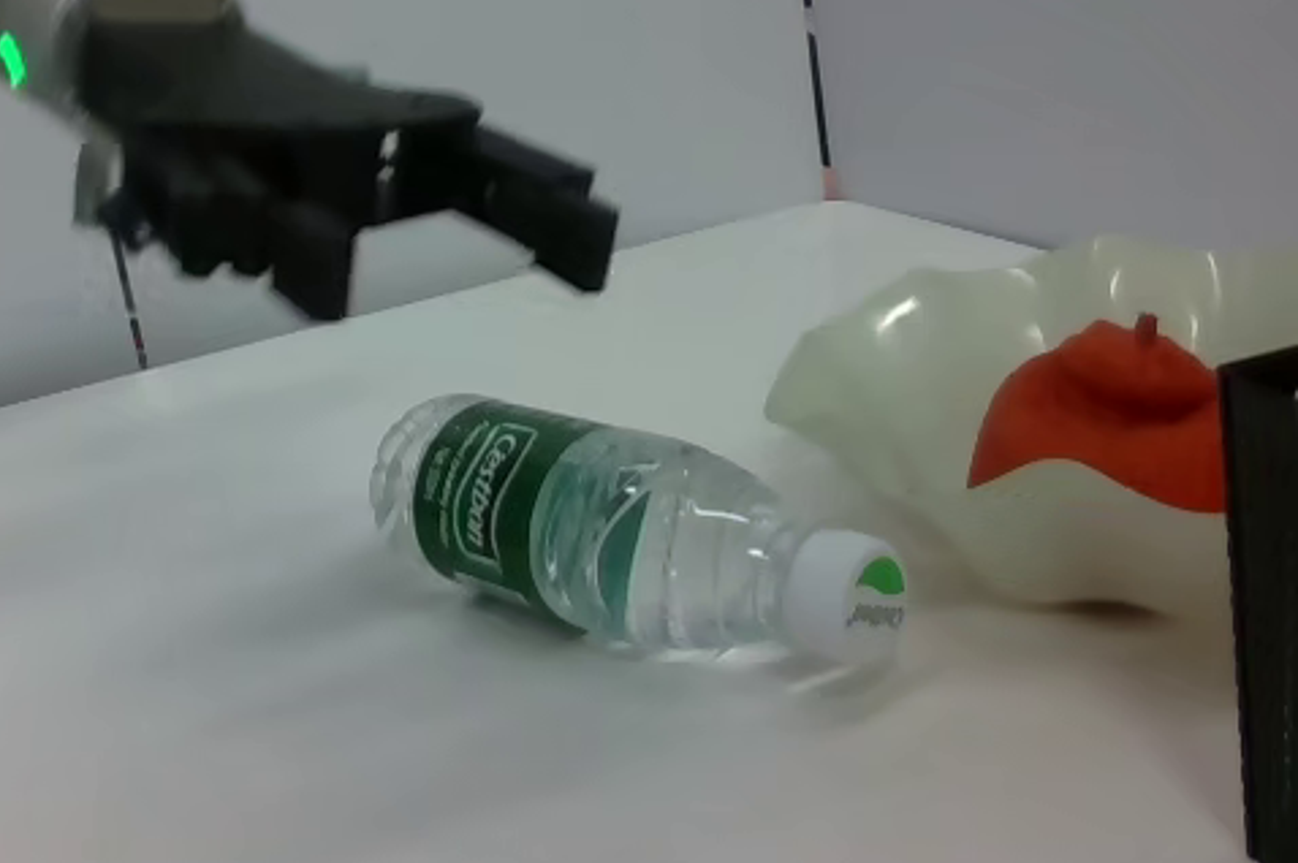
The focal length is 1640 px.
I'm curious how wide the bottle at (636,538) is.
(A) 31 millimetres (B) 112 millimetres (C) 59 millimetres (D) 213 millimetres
(C) 59 millimetres
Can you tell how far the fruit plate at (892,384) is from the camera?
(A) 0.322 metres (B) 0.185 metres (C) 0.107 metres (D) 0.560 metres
(D) 0.560 metres
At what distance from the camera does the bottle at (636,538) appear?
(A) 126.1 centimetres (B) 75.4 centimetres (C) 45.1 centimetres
(C) 45.1 centimetres
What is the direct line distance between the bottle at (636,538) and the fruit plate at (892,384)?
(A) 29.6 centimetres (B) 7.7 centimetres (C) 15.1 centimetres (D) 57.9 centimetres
(C) 15.1 centimetres
